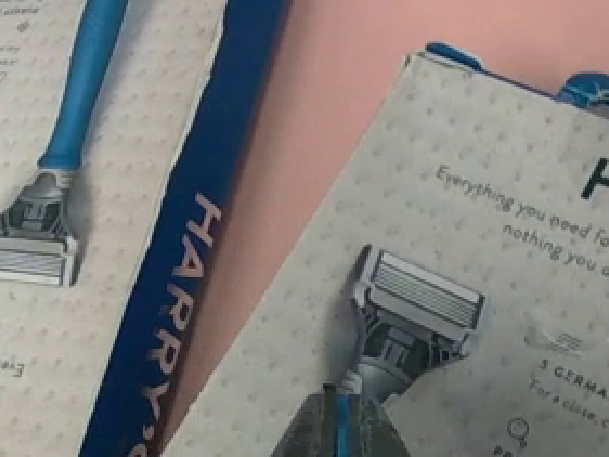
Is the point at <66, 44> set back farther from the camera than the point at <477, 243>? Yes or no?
Yes.

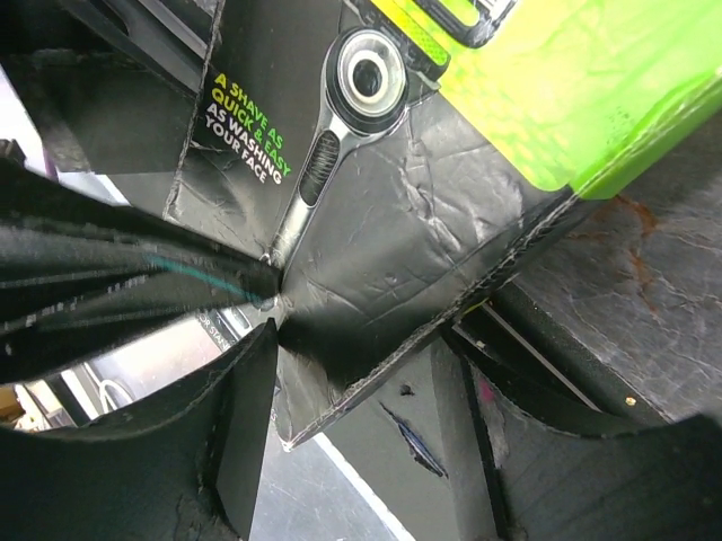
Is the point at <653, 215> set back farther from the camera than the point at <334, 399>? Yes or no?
No.

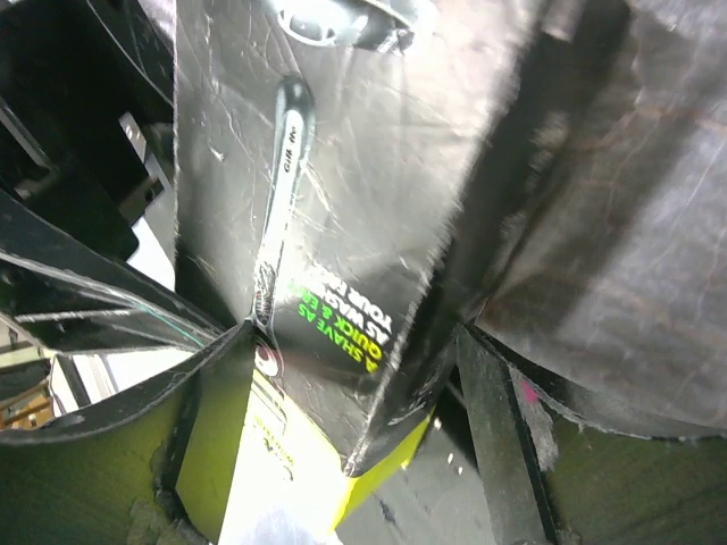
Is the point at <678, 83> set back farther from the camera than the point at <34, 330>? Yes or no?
No.

